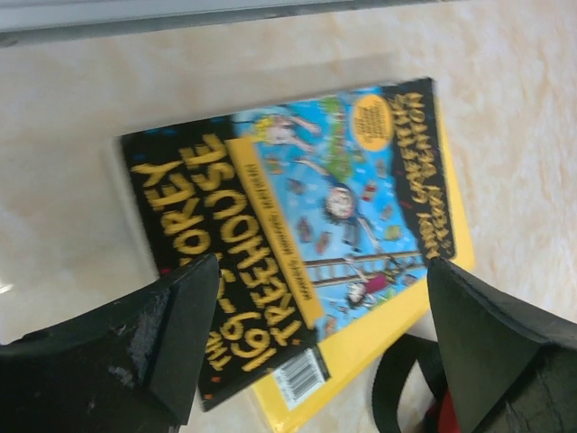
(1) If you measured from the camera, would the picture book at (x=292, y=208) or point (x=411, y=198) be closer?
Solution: The picture book at (x=292, y=208) is nearer the lens.
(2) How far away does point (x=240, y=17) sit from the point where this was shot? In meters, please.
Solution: About 0.218 m.
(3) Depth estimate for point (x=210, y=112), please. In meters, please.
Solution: I'd say 0.209 m.
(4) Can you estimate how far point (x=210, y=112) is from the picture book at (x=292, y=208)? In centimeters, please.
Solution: It comes to 6.8 cm.
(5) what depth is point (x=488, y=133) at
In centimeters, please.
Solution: Around 34.9 cm.
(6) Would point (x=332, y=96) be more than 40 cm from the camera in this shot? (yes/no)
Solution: No
